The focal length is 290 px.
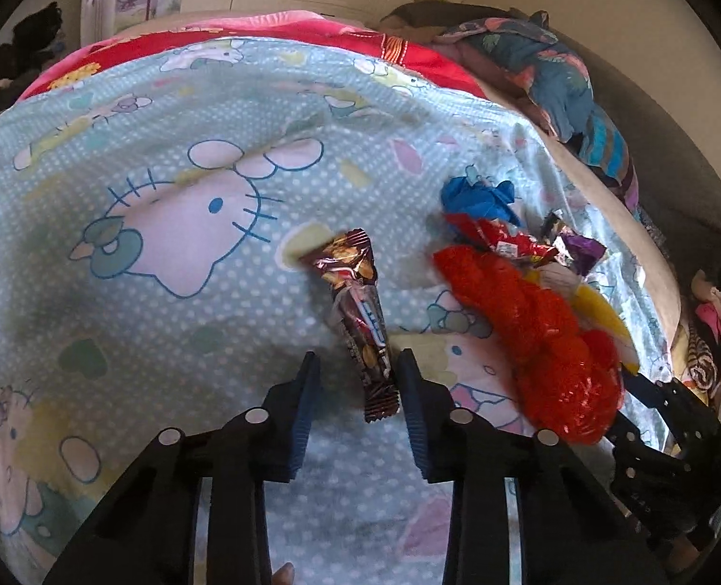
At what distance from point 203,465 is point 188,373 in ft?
0.142

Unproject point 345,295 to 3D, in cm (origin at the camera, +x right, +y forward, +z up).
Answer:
(-0.6, 11.7, -0.1)

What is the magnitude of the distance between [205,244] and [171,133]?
109 mm

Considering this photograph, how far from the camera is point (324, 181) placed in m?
0.143

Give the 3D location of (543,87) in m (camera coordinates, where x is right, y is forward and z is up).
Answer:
(0.575, 0.613, 0.641)

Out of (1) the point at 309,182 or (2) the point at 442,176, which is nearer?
(1) the point at 309,182

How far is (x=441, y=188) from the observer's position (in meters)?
0.203

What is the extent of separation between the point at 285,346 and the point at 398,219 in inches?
3.82

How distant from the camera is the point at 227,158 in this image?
14.6 centimetres

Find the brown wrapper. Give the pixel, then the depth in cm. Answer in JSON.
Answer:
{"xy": [360, 313], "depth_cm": 11.5}

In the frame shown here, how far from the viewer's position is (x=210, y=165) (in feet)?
0.455

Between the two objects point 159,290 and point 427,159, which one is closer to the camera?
point 159,290

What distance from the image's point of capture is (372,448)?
100 millimetres

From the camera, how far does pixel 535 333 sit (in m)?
0.126

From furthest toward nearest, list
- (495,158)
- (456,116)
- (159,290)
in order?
1. (456,116)
2. (495,158)
3. (159,290)

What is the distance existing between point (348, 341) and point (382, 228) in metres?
0.067

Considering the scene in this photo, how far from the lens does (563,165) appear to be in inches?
22.67

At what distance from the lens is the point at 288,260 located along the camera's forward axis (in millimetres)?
124
